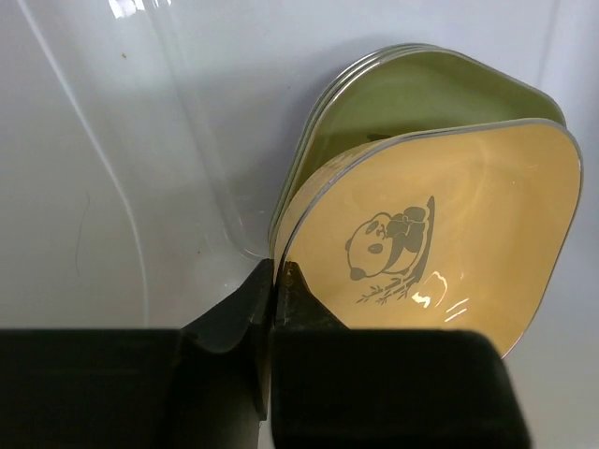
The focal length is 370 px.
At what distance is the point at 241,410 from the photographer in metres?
0.063

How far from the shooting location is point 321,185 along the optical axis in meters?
0.145

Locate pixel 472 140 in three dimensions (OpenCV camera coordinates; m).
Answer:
(0.080, -0.039, 0.163)

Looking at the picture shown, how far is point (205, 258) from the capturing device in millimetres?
235

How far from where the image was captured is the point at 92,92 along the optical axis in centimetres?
17.0

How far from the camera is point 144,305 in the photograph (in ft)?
0.815

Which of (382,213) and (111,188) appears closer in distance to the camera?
(382,213)

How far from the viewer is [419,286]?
7.94 inches

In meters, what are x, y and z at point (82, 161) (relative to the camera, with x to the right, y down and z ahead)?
(-0.108, -0.034, 0.188)

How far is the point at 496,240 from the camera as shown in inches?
7.64

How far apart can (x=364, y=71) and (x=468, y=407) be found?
0.173m

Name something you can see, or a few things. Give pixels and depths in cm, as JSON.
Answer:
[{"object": "light-green plate", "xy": [412, 98], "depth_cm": 18.7}, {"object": "yellow plate", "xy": [449, 225], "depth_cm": 18.9}]

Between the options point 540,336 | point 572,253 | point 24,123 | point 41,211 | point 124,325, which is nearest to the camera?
point 24,123

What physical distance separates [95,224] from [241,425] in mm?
178

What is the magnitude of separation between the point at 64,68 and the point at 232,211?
10.7 centimetres

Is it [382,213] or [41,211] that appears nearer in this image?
[382,213]

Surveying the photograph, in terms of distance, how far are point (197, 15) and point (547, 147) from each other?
0.531 feet

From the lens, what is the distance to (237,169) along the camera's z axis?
0.673 ft
